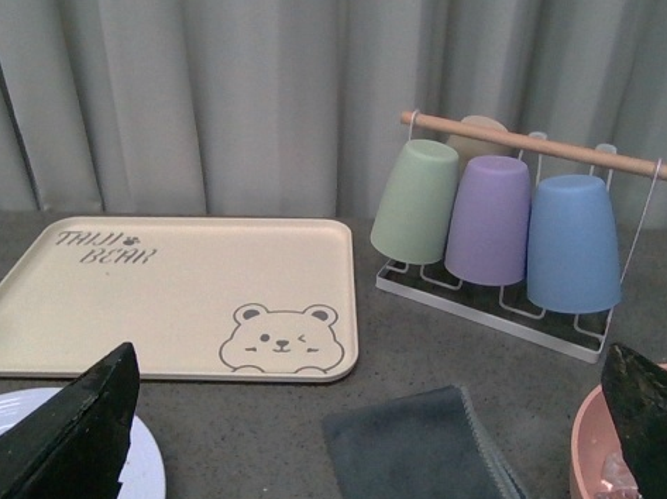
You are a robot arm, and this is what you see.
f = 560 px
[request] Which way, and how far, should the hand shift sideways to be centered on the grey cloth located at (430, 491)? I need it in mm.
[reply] Right by 73 millimeters
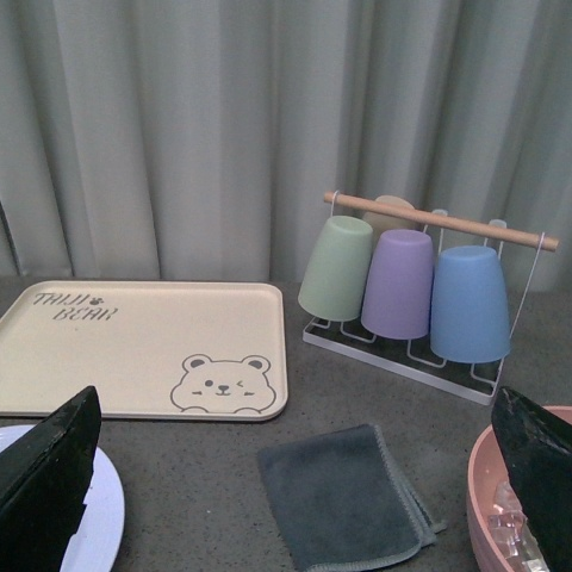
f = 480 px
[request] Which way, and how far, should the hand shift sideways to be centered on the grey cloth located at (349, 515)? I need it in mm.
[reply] Right by 75 millimeters
